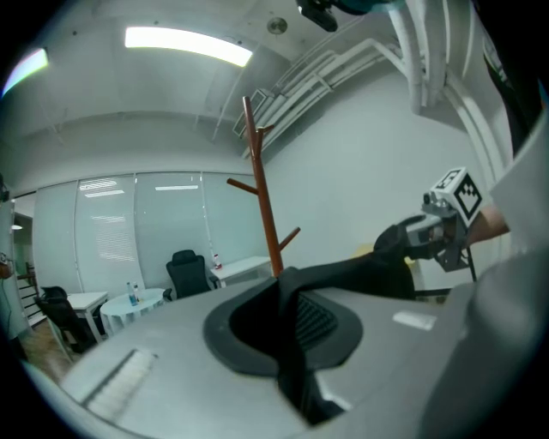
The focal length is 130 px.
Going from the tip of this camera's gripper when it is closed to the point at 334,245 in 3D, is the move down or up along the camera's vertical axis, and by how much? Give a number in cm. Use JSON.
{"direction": "down", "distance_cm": 38.6}

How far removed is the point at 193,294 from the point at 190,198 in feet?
4.712

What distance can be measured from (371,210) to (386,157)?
0.706 m

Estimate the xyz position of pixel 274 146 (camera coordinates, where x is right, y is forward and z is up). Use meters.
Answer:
(-0.042, 2.621, 1.554)

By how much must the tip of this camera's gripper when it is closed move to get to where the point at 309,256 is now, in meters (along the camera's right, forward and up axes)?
(0.581, 2.085, -0.655)

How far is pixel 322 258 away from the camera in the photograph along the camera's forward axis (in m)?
2.020

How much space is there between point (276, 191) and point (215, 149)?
149.6 cm

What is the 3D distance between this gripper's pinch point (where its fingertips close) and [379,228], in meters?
1.829

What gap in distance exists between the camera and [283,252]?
2.641m

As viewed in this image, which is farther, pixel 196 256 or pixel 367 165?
pixel 196 256

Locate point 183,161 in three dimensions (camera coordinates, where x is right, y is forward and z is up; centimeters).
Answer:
(-157.6, 182.0, 94.3)

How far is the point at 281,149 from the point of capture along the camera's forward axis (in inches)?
97.34

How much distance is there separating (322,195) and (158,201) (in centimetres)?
251.6

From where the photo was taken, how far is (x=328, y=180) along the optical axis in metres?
1.855

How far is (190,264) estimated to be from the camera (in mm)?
1507

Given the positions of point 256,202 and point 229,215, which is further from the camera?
point 256,202

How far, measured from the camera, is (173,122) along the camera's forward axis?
1709 millimetres

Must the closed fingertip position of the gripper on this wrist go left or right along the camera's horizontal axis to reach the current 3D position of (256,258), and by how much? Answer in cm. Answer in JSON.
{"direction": "left", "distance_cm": 32.9}

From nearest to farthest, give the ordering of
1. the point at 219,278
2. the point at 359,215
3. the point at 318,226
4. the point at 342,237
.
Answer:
the point at 219,278
the point at 359,215
the point at 342,237
the point at 318,226

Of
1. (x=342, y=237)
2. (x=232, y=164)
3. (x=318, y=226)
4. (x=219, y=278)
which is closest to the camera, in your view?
(x=219, y=278)

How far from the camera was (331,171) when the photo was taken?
70.76 inches

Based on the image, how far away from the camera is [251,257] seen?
7.457ft

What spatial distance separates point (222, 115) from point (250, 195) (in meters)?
1.528

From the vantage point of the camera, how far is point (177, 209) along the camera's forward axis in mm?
1690

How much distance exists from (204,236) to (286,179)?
1.788 meters

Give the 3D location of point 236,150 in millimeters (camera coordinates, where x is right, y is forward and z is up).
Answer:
(-849, 2525, 1428)

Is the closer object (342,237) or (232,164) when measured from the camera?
(342,237)
